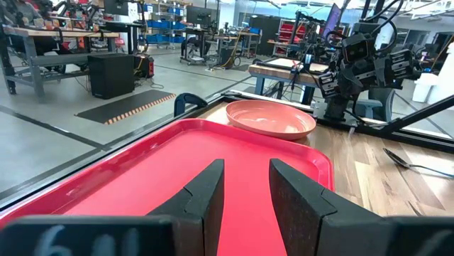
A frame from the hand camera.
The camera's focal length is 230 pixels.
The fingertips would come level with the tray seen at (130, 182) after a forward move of 20.9 cm.
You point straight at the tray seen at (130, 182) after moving 16.3 cm left and 14.2 cm down.
